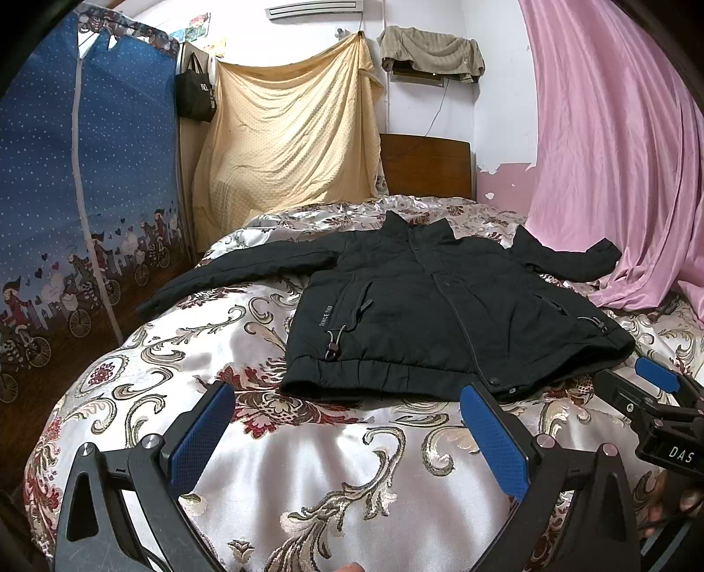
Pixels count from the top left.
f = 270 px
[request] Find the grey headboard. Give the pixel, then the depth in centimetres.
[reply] Can't see any grey headboard.
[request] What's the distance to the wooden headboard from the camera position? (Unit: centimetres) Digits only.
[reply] 175.8
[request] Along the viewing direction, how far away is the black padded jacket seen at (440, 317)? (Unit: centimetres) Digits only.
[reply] 36.3
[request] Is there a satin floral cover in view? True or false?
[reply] True.
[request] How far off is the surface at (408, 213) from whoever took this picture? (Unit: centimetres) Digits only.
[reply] 140.5
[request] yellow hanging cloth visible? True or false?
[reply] True.
